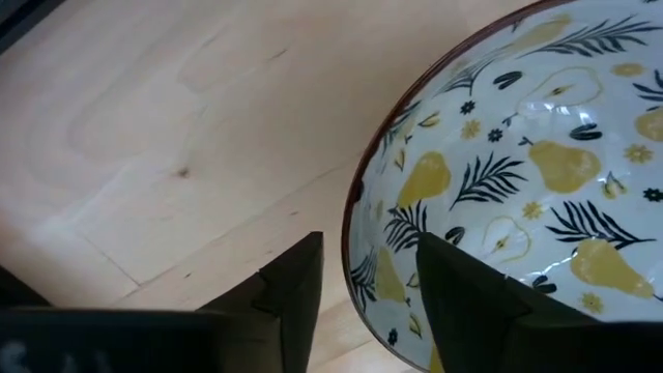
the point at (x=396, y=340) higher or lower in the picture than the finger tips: lower
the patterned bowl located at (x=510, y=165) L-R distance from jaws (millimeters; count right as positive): +54
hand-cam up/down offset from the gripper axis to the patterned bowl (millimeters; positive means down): -23
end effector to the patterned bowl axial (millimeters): 20
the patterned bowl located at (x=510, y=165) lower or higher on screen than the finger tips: higher
